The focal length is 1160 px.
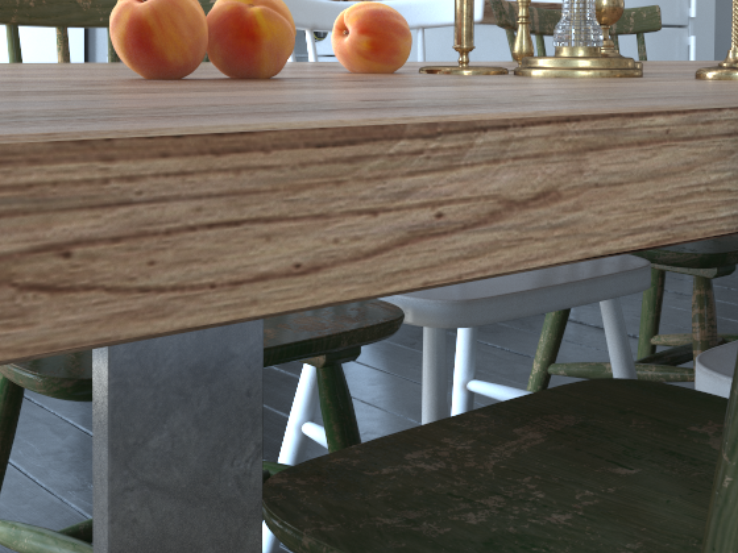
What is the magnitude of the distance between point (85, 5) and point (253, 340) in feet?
3.39

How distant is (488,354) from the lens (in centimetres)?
285

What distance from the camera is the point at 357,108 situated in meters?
0.50

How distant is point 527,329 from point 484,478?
7.43ft

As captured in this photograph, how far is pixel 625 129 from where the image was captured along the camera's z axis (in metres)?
0.49

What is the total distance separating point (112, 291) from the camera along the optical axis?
349 mm

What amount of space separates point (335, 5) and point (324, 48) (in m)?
1.46

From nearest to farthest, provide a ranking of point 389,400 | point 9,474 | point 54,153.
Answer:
point 54,153 < point 9,474 < point 389,400

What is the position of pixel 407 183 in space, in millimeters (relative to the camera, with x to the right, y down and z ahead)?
(14, -33, 414)

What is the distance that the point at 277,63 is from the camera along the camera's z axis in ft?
3.41

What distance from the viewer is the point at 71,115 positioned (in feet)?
1.50

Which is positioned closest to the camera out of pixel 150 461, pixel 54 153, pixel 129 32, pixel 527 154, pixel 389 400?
pixel 54 153

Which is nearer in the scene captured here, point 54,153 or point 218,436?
point 54,153

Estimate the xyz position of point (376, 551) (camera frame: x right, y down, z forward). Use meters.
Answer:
(0.01, 0.16, 0.73)

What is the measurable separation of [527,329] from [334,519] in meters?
2.34

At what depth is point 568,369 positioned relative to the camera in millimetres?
1974

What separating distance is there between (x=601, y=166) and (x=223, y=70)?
625mm

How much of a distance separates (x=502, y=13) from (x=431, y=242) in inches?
60.5

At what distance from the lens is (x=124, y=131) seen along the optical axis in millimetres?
348

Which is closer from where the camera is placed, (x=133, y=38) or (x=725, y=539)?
(x=725, y=539)

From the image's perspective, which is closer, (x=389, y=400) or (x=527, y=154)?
(x=527, y=154)

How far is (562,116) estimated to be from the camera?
0.46m

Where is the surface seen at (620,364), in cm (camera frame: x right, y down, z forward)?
(36, 12, 167)
